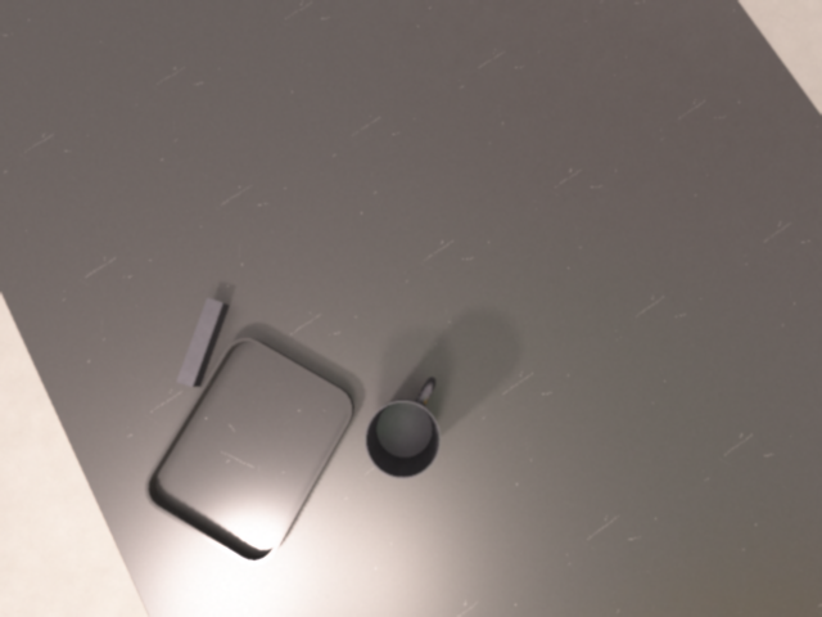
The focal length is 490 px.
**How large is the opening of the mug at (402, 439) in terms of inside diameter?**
About 71 mm

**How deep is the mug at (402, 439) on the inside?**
About 93 mm

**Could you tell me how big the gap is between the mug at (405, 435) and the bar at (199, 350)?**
About 210 mm

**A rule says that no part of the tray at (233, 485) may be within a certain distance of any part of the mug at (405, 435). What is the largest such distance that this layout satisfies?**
About 27 mm

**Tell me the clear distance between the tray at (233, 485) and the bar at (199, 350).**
About 9 mm

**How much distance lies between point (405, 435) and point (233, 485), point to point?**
About 205 mm

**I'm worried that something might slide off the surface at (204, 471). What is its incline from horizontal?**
About 0°

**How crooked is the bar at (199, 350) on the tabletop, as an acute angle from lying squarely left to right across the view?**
About 73°

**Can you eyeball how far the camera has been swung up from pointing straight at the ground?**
About 8°

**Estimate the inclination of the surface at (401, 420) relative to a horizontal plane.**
About 0°

